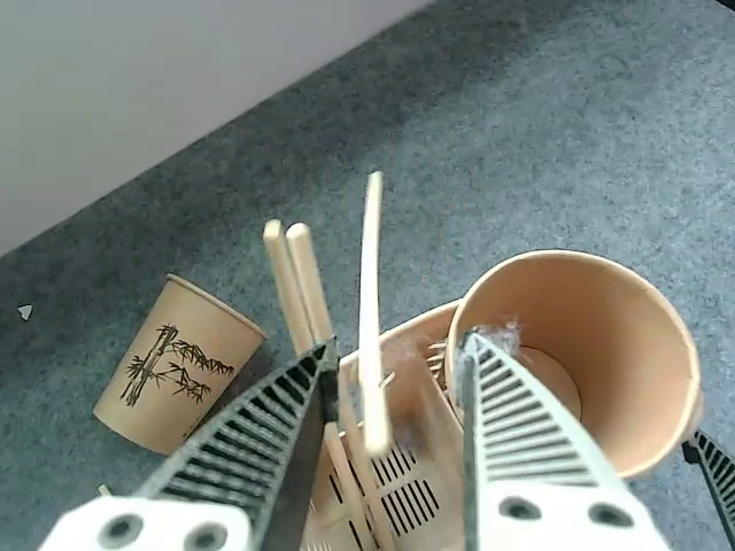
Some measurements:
Grasp planning: width of the printed cup at x=172, y=369? Roughly is fine. Answer: Approximately 0.06 m
Longest side of the printed cup at x=172, y=369 — how long? Roughly is fine. Answer: Approximately 0.09 m
Do you think the paper cup at x=574, y=343 or the printed cup at x=172, y=369 is closer to the camera? Answer: The paper cup
